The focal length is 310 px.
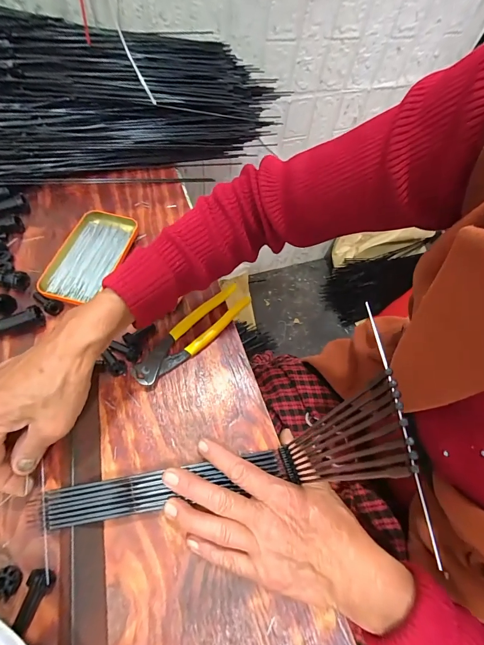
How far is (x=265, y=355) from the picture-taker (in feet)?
2.384

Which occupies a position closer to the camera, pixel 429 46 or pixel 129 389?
pixel 129 389

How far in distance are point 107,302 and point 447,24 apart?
98.9cm

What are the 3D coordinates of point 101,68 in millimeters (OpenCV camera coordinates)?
(-212, -385, 475)

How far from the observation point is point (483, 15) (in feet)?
2.374

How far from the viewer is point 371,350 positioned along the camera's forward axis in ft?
1.466

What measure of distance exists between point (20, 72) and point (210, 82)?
0.894 feet

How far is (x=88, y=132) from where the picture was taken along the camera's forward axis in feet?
1.572

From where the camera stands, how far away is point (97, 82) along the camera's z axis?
0.476 metres

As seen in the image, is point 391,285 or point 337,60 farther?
point 391,285

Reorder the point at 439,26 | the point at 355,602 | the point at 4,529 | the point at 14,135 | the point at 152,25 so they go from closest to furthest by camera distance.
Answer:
1. the point at 355,602
2. the point at 4,529
3. the point at 14,135
4. the point at 152,25
5. the point at 439,26

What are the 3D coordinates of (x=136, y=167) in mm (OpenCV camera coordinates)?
(-170, -251, 507)

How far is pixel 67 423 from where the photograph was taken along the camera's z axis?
243mm

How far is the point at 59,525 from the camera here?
0.255 meters

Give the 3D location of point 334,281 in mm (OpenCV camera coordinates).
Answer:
(379, -167, 1287)

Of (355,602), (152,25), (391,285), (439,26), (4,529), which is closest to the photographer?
(355,602)

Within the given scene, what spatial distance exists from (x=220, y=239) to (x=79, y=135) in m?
0.359

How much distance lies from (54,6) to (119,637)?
2.799 feet

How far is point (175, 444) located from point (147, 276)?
0.168 meters

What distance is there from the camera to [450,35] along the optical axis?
2.429 feet

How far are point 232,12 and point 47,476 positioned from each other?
81.6cm

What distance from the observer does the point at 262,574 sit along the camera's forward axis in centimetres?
25.3

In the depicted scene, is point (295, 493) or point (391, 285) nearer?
point (295, 493)
